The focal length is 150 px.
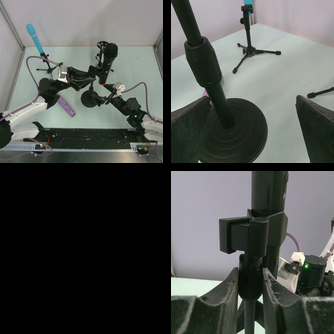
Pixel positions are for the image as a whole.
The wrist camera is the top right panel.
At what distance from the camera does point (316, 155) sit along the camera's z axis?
10.3cm

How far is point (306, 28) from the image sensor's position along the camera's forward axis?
686 millimetres

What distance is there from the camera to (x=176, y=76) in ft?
1.83

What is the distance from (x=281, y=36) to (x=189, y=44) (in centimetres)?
66.7

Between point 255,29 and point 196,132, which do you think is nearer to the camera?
point 196,132

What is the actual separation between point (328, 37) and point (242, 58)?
1.263 feet

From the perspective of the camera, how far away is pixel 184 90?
491mm

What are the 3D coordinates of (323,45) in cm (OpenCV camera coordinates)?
(30.7, -15.6, 62.6)

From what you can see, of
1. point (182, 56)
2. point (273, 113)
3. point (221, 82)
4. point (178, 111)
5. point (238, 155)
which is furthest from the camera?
point (182, 56)

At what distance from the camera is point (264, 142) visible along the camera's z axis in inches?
7.44

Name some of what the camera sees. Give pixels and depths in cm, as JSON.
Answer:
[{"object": "round-base stand", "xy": [202, 61], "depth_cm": 12.1}]

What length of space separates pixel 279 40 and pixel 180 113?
65.9 centimetres

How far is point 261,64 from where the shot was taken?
1.840ft

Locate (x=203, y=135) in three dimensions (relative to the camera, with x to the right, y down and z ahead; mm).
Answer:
(-44, 48, 129)

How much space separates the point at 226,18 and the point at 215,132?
0.73 metres

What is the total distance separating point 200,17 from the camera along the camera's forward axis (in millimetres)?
707

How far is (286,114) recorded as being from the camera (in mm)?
384

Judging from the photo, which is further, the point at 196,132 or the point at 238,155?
the point at 238,155
